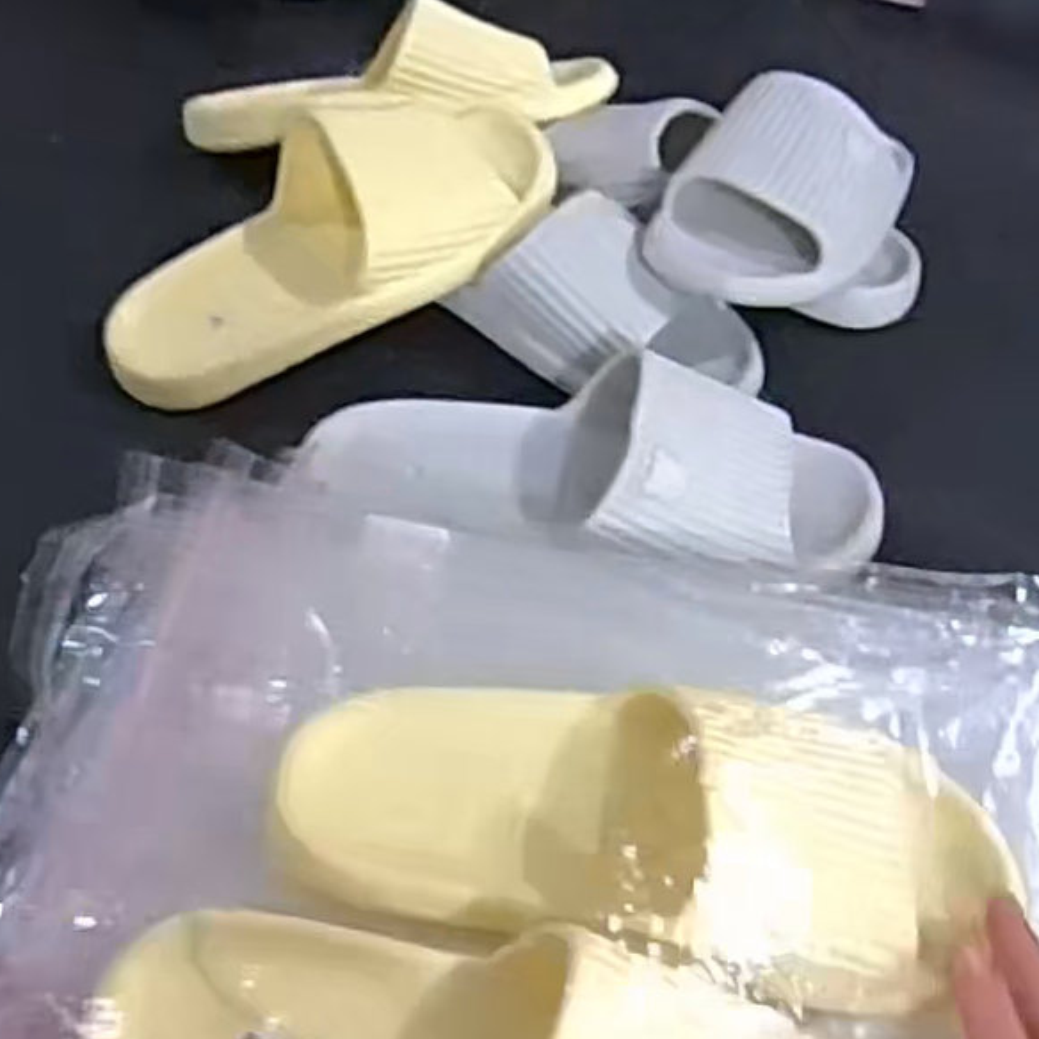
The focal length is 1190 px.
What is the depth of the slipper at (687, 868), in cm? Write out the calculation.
Edge pixels: (297, 732), (1012, 897)
Actual size across the view ~ 25.3 cm
Apparent size = sqrt((1012 - 297)**2 + (897 - 732)**2) = 734 px
Depth = focal length * actual size / apparent size = 1190 * 25.3 / 734 = 41.0 cm
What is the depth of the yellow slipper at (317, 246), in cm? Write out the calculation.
Edge pixels: (103, 351), (550, 147)
Actual size across the view ~ 25.9 cm
Apparent size = sqrt((550 - 103)**2 + (351 - 147)**2) = 491 px
Depth = focal length * actual size / apparent size = 1190 * 25.9 / 491 = 62.8 cm
